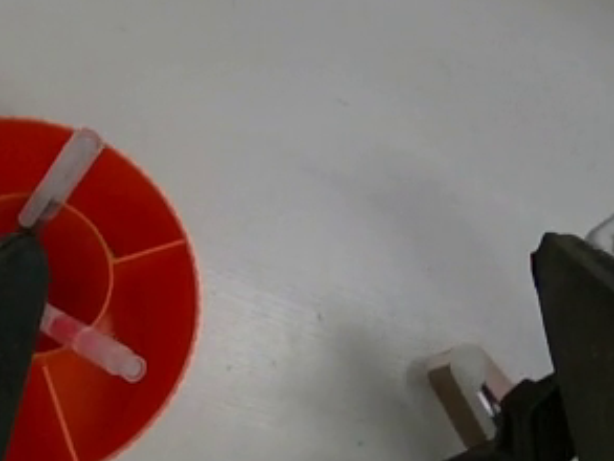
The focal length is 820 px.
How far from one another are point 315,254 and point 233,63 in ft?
0.427

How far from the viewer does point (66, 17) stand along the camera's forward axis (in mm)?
469

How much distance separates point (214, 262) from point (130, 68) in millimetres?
126

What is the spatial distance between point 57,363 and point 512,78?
0.417 metres

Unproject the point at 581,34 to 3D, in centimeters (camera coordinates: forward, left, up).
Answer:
(67.3, -23.1, 16.5)

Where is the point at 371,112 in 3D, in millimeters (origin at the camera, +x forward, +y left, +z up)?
(547, -44, 80)

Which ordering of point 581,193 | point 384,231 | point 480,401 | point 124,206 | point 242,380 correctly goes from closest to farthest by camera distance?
1. point 124,206
2. point 242,380
3. point 480,401
4. point 384,231
5. point 581,193

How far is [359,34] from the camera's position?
564 mm

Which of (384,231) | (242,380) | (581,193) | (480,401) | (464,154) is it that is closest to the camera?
(242,380)

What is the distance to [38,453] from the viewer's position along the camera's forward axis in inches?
12.38

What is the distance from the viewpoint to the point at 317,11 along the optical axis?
1.821 ft

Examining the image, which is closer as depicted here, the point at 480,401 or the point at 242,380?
the point at 242,380

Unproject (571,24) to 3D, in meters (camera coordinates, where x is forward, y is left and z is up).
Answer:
(0.673, -0.223, 0.174)

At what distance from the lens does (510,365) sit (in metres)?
0.530

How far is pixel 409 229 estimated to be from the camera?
1.737 ft

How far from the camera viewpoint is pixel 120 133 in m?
0.462

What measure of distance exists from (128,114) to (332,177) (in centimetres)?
13.2

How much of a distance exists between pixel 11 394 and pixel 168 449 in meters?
0.295

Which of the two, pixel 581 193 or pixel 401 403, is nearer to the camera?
pixel 401 403

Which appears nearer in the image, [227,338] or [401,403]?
[227,338]

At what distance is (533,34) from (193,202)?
335mm

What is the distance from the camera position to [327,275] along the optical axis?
492mm

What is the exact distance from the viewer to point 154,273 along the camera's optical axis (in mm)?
360
